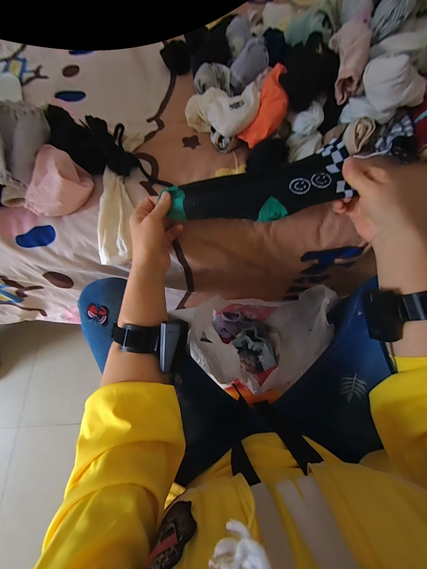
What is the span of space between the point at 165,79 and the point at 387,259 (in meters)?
0.62

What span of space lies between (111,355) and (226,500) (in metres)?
0.21

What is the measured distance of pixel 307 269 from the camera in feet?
1.51

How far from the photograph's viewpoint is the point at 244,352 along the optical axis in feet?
2.25

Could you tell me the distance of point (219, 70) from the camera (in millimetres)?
431

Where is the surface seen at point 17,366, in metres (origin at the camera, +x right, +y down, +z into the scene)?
(-0.694, 0.289, 0.775)

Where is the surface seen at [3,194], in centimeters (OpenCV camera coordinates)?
(-36.7, -15.9, 38.4)

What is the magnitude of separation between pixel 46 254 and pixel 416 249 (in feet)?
1.82

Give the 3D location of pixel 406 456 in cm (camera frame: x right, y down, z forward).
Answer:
(23.1, 20.5, 26.2)

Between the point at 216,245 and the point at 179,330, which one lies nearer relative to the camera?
the point at 179,330

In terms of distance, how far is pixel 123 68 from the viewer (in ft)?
1.77

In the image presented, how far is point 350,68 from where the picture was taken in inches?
13.04

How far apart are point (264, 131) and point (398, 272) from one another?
305 millimetres

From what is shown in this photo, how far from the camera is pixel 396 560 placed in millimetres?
134

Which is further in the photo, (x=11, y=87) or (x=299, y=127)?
(x=11, y=87)

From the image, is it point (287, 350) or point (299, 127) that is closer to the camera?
point (299, 127)

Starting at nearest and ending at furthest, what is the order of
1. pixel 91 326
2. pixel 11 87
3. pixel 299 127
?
pixel 91 326
pixel 299 127
pixel 11 87

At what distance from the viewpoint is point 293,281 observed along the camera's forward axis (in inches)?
20.87

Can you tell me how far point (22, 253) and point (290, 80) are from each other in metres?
0.53

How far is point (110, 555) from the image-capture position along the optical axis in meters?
0.15

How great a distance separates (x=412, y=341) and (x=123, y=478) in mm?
375

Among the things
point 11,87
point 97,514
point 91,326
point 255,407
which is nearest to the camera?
point 97,514

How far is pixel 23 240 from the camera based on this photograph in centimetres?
37.8
